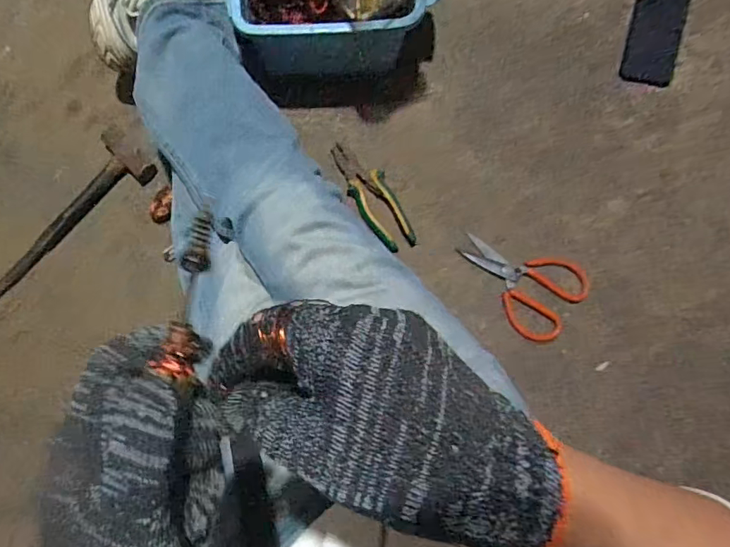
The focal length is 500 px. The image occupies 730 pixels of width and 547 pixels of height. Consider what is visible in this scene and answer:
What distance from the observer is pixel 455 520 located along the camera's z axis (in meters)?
0.181

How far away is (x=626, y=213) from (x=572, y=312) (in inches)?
6.61

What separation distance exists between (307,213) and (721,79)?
0.647 metres

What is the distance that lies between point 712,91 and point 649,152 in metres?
0.115

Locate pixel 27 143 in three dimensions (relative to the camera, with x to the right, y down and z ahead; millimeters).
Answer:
(-575, -224, 787)

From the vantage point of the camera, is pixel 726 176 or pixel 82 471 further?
pixel 726 176

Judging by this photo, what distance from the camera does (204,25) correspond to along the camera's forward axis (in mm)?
653

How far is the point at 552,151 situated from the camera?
810mm

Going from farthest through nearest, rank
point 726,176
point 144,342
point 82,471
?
point 726,176
point 144,342
point 82,471

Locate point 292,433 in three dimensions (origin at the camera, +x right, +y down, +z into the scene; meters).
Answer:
(-0.028, 0.061, 0.185)

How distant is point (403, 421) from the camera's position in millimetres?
177

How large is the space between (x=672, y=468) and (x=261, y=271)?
23.70 inches

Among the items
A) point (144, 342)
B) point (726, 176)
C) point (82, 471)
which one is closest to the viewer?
point (82, 471)

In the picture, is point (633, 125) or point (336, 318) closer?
point (336, 318)

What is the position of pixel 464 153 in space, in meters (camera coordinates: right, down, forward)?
(0.146, -0.183, 0.822)

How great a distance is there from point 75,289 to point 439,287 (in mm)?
606

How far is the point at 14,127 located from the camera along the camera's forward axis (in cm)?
79.0

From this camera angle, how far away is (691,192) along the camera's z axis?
794 millimetres

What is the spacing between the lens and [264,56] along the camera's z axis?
0.779 meters

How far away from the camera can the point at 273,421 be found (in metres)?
0.190

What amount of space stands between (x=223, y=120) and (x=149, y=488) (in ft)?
1.722

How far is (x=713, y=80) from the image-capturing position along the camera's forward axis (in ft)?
2.651

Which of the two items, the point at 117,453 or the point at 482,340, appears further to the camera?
the point at 482,340
